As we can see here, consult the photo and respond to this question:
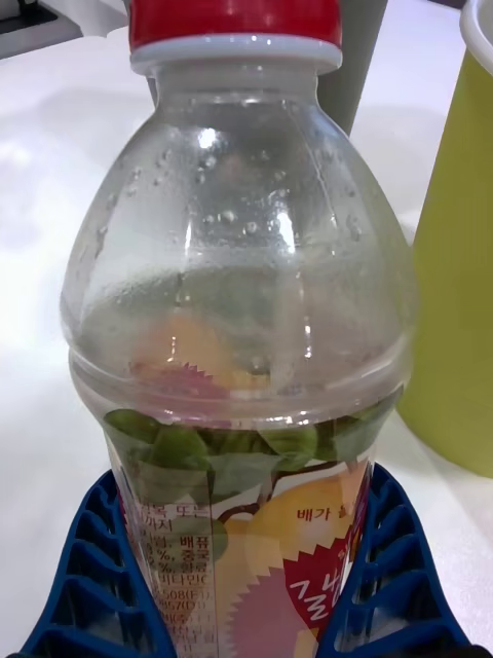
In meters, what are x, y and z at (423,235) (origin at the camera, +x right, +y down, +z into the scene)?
(0.093, -0.049, 0.206)

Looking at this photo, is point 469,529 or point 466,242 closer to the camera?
point 466,242

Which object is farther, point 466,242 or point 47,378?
point 47,378

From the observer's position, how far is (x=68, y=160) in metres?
0.512

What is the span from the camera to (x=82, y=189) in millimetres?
473

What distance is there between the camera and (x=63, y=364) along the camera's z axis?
327 mm

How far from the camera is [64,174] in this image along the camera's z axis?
49.3cm

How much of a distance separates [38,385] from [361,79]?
335 millimetres

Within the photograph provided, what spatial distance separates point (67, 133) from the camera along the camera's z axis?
553 mm

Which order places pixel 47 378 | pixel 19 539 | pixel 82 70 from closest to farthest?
pixel 19 539
pixel 47 378
pixel 82 70

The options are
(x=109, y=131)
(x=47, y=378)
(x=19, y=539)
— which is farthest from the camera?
(x=109, y=131)

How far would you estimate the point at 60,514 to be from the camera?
25.7 cm

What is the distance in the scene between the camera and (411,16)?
0.781 m

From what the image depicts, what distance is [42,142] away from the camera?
0.540m

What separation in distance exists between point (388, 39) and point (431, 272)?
739mm

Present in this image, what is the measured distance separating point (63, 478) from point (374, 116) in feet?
1.892

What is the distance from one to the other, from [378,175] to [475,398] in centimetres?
34.4

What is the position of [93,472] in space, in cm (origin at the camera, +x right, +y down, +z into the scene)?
(-10.1, 9.6, 27.3)

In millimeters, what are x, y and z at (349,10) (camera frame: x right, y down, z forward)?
(63, -189, 234)

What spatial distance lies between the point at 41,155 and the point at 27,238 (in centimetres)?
16.6

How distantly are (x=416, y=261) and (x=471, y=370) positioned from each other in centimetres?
6.4

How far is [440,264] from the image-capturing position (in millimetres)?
193
